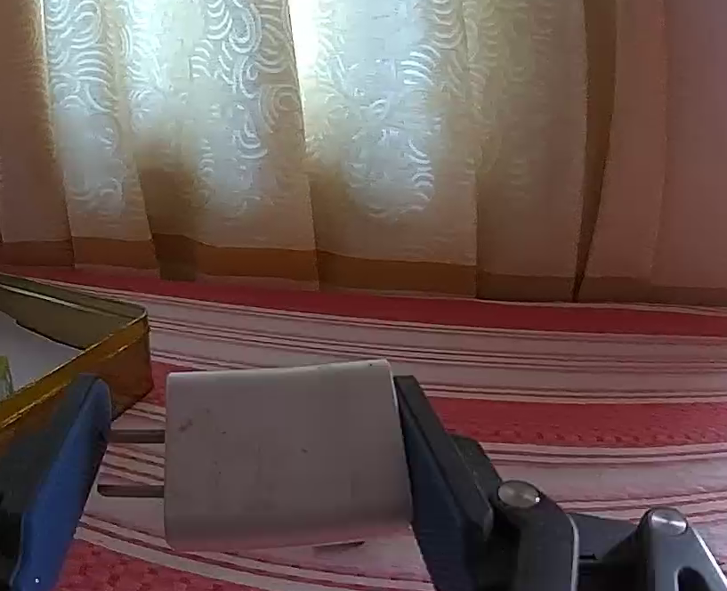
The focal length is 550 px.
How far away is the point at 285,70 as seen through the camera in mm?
435

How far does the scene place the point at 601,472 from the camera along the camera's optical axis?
11.12 inches

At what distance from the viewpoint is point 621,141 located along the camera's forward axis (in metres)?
0.450

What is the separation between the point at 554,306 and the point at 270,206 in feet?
0.946

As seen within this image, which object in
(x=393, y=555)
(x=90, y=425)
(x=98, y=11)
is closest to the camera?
(x=90, y=425)

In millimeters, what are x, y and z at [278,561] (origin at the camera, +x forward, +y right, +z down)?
(214, -31, 115)

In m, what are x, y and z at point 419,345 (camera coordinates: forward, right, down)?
(0.425, 0.044, 0.039)

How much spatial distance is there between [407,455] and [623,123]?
44.9cm

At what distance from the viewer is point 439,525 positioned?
0.087m

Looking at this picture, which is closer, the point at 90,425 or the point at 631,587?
the point at 631,587

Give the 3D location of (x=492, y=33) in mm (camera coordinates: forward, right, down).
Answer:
(447, 127, -230)

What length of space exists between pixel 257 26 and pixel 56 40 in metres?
0.193

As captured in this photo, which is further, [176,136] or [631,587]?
[176,136]

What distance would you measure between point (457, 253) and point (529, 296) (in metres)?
0.090

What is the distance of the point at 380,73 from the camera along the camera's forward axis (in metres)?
0.441

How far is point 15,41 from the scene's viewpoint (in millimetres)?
408

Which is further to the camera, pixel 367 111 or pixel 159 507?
pixel 367 111

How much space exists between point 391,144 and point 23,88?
36.2 centimetres

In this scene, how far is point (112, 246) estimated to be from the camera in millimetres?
503

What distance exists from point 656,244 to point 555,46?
8.57 inches

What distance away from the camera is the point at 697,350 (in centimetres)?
43.1

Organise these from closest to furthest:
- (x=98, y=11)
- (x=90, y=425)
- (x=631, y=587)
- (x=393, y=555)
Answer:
(x=631, y=587)
(x=90, y=425)
(x=393, y=555)
(x=98, y=11)

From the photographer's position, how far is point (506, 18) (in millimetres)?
436
